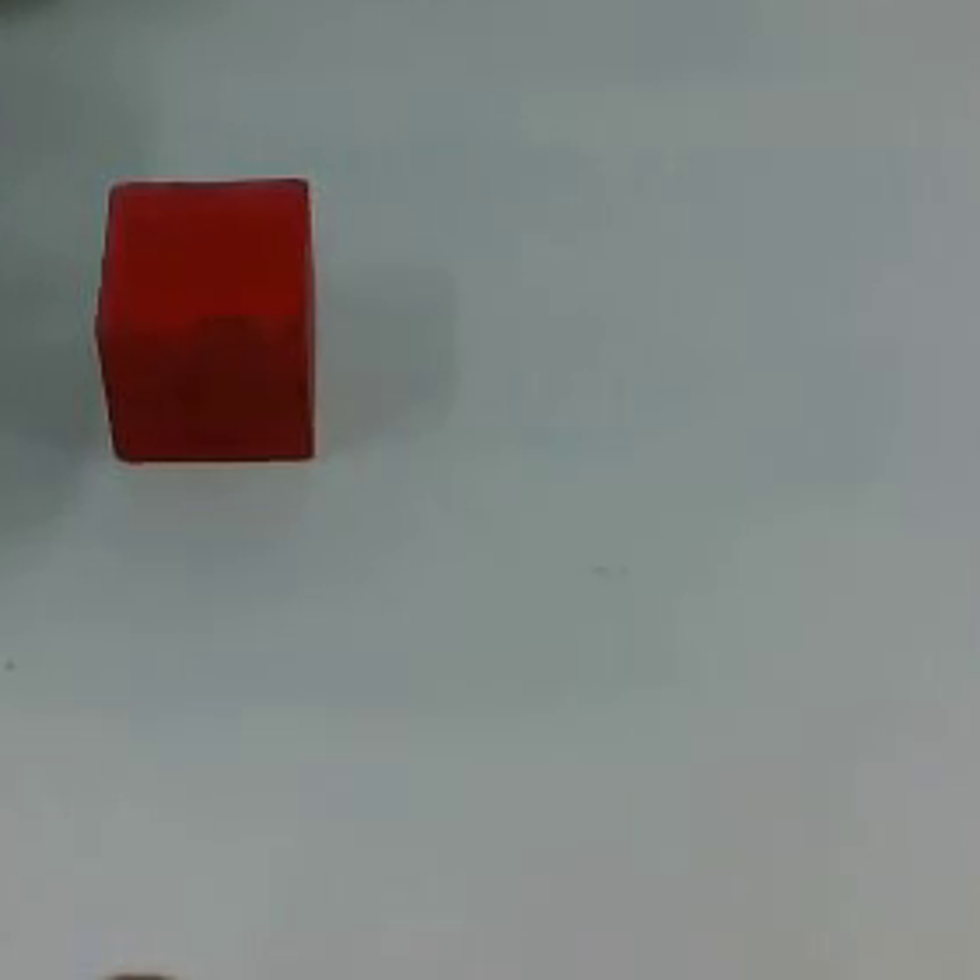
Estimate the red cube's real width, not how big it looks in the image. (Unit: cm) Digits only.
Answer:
4.8
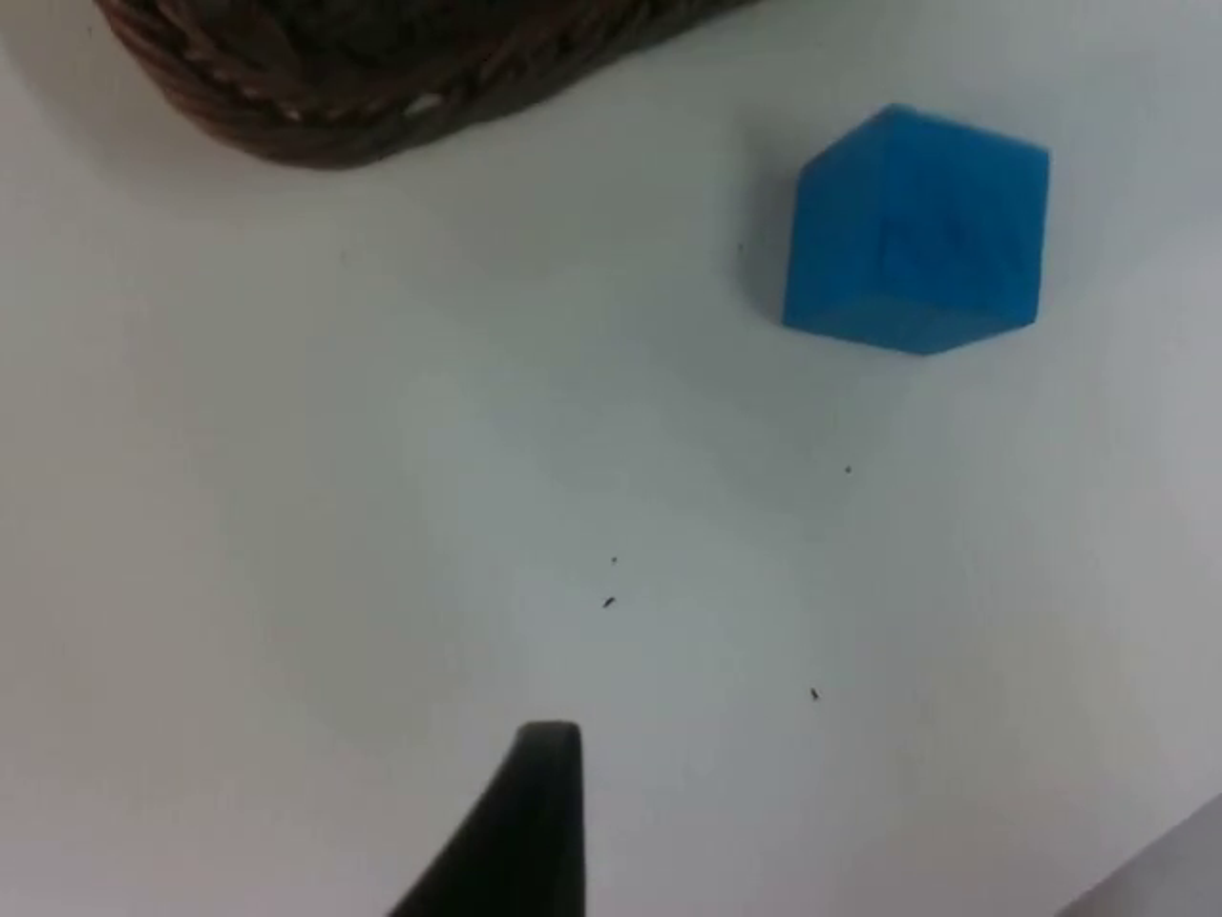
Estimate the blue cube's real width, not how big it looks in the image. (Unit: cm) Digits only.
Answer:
6.8
